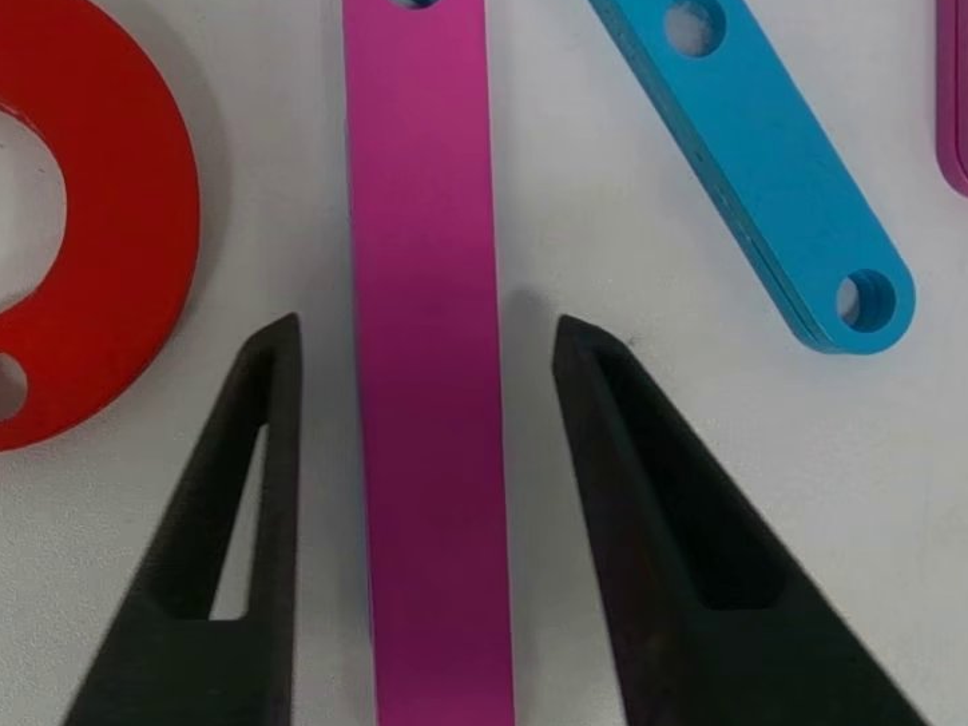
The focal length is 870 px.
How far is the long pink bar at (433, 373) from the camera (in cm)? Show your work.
Physical size ≈ 2.0 cm
Edges: (357, 377), (500, 371)
Size in the image = √((500 − 357)² + (377 − 371)²) = 143 px
Depth = focal length × physical size / size in the image = 870 × 2.0 / 143 = 12.2 cm
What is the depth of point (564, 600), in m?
0.13
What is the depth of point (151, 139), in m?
0.12
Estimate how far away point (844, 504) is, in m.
0.14
